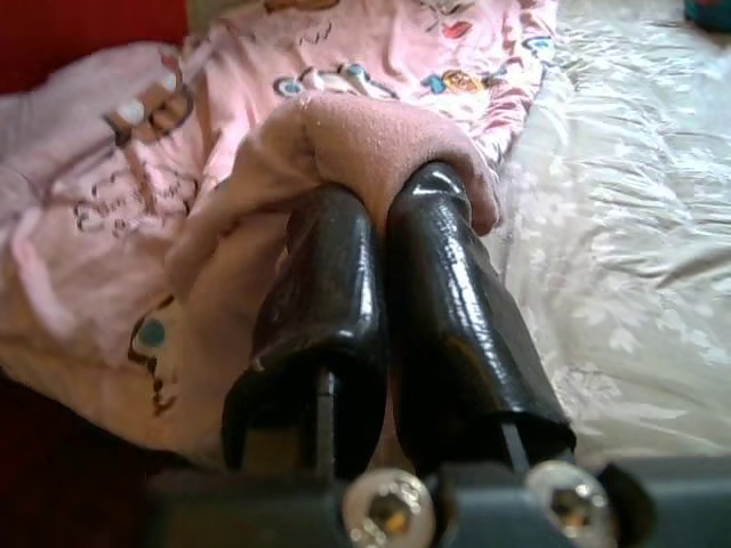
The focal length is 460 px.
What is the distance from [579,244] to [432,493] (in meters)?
0.540

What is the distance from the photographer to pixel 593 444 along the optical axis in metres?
0.384

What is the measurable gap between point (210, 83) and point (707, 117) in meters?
0.820

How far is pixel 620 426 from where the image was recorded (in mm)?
391

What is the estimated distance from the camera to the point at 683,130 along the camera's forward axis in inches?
28.46

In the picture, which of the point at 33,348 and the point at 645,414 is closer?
the point at 645,414

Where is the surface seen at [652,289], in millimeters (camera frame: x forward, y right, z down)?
(492, 323, 22)

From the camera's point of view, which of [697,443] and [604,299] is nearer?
[697,443]

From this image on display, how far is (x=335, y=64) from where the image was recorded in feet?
2.608

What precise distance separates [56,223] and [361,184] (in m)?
0.535

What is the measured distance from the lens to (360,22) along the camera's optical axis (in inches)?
36.39

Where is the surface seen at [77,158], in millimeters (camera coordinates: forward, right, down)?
(538, -336, -133)

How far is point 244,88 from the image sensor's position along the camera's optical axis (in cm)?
66.4

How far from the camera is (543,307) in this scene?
1.556 feet

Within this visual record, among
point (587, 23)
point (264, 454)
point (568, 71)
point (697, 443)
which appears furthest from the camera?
point (587, 23)

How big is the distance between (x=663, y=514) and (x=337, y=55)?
0.877m

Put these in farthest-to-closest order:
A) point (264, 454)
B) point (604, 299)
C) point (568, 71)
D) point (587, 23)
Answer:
point (587, 23), point (568, 71), point (604, 299), point (264, 454)

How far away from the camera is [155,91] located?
0.696m

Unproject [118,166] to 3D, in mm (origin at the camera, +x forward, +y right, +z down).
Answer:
(546, -292, -125)

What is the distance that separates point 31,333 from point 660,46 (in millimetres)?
1212

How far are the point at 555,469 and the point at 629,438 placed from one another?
39.4 centimetres

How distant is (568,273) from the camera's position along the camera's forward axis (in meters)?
0.507

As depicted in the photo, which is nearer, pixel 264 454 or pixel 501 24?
pixel 264 454
